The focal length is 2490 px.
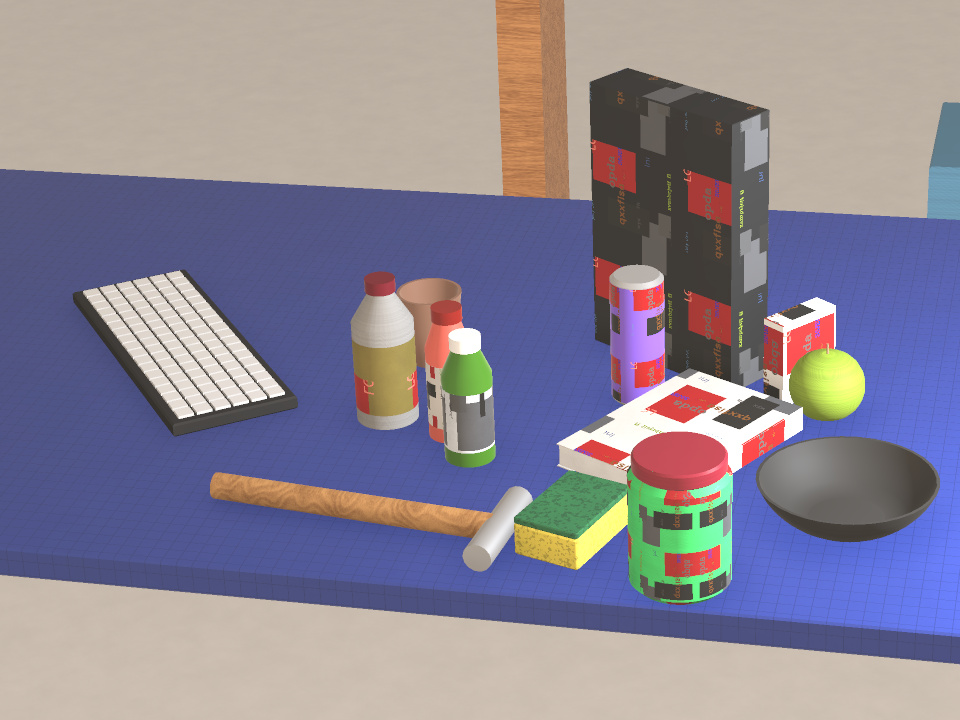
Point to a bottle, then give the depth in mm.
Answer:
[384,357], 2403 mm

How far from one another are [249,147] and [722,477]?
144.98 inches

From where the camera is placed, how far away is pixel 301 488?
7.498 ft

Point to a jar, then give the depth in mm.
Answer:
(679, 518), 2082 mm

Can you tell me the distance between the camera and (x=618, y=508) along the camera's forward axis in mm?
2227

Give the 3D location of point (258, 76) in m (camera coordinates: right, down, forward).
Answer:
(-0.541, -0.692, 6.084)

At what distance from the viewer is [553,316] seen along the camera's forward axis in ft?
8.715

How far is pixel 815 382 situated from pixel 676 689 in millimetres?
1319

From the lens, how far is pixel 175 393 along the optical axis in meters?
2.490

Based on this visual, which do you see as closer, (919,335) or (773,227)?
(919,335)

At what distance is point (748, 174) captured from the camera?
2390 mm

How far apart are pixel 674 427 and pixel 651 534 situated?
0.283m

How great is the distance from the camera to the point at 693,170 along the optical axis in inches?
94.81

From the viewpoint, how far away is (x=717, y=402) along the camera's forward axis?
7.902ft

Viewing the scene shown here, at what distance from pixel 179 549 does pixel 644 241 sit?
0.578m

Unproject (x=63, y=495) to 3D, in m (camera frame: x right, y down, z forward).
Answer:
(-0.392, 0.127, 2.345)

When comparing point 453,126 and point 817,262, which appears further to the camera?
point 453,126

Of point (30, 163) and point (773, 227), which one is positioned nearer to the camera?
point (773, 227)

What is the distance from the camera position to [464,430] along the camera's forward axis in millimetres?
2344
